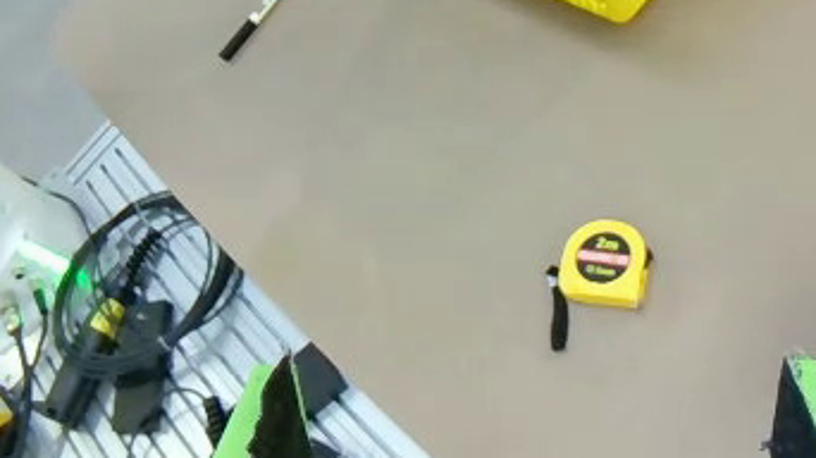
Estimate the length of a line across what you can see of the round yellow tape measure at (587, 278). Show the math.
Actual size ≈ 7.4 cm
Edge pixels: (554, 297), (646, 246)
Size in the image = √((646 − 554)² + (297 − 246)²) = 105 px
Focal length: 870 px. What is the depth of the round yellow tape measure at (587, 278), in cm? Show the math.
Depth = focal length × actual size ÷ size in the image = 870 × 7.4 ÷ 105 = 61.3 cm
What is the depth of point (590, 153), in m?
0.662
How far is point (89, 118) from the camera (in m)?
2.314
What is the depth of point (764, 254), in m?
0.573
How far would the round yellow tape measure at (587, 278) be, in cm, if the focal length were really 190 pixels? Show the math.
Depth = focal length × actual size ÷ size in the image = 190 × 7.4 ÷ 105 = 13.4 cm
